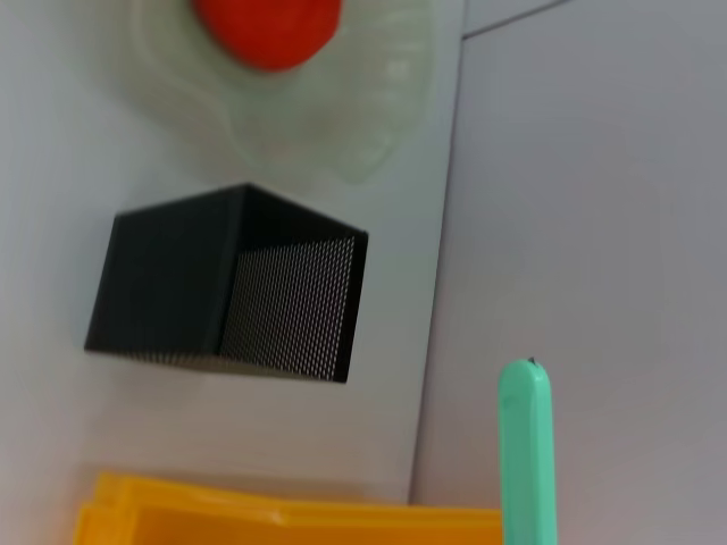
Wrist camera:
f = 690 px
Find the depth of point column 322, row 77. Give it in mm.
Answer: About 441 millimetres
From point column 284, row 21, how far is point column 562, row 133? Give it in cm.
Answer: About 21.0 centimetres
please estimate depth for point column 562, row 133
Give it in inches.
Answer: About 18.6 inches
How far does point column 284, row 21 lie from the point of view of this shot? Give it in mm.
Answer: About 367 millimetres
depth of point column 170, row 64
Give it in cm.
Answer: About 37.2 centimetres
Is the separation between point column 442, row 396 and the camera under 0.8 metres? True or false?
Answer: True
